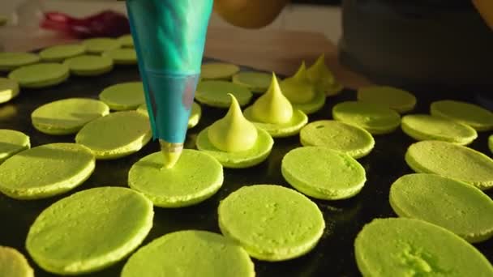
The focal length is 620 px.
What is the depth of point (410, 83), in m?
0.405
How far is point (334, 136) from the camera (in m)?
0.343
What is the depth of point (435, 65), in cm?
39.2
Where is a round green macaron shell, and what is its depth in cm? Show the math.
Pixel: (271, 222)
Opposite edges: (218, 210), (323, 232)
Size in the image = √((323 − 218)² + (232 − 210)²) = 107 px
Real size ≈ 4.9 cm
Depth = focal length × real size ÷ size in the image = 620 × 4.9 ÷ 107 = 28.4 cm
